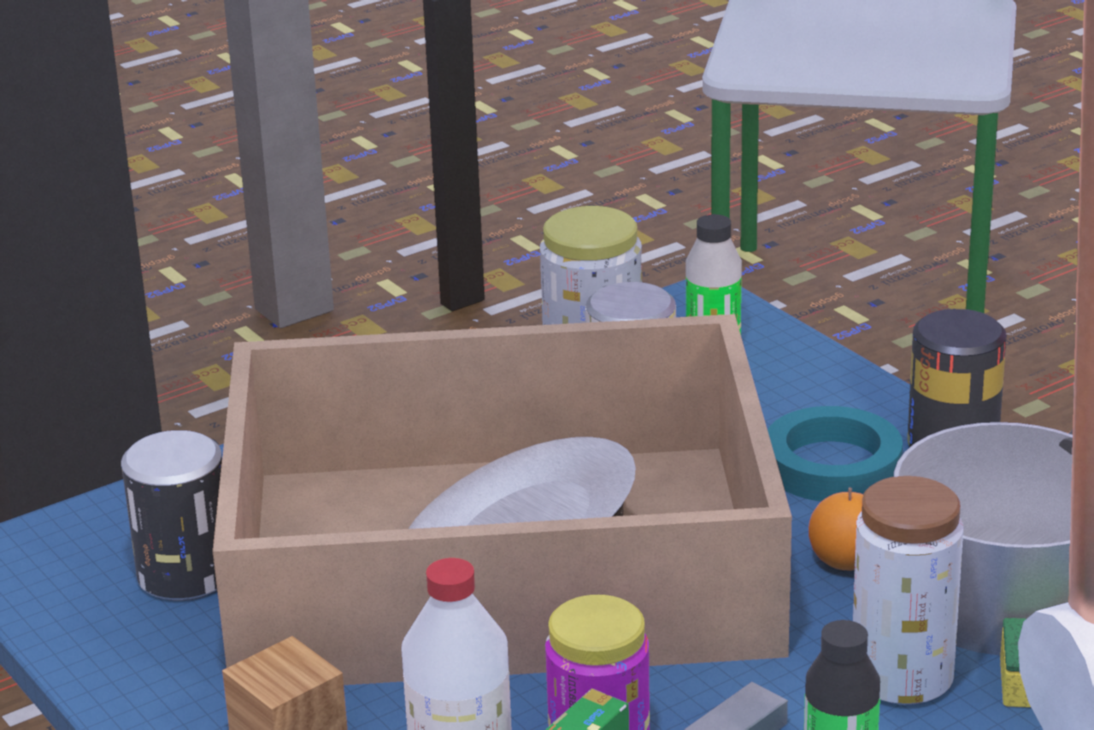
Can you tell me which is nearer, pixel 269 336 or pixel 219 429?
pixel 219 429

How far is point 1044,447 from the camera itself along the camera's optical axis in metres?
1.815

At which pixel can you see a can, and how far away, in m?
(955, 372), 1.898 m

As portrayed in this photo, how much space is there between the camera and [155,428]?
10.929 ft

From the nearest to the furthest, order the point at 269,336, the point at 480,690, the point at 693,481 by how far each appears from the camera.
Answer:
the point at 480,690
the point at 693,481
the point at 269,336

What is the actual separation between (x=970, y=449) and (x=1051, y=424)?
5.623 ft

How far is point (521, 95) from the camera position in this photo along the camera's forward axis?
15.126 ft

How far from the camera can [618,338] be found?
75.52 inches

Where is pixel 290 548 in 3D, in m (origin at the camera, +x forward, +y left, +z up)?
(1.655, 0.177, -0.126)

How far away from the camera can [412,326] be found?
3806 mm

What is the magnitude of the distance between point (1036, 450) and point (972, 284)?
5.709 feet

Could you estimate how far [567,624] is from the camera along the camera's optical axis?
1597 mm

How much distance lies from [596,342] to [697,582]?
293 mm

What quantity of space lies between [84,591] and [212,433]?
1.716 m

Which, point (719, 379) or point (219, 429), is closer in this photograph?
point (719, 379)

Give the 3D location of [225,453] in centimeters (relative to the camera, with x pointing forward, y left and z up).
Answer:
(176.5, 23.6, -6.5)

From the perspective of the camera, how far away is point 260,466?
75.89 inches

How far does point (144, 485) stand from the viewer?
1.761m
